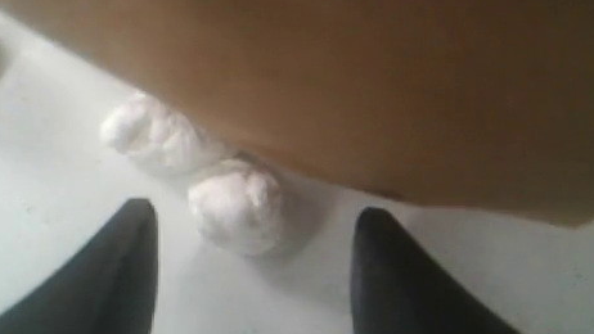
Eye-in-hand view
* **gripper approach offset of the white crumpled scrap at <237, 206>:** 12 millimetres
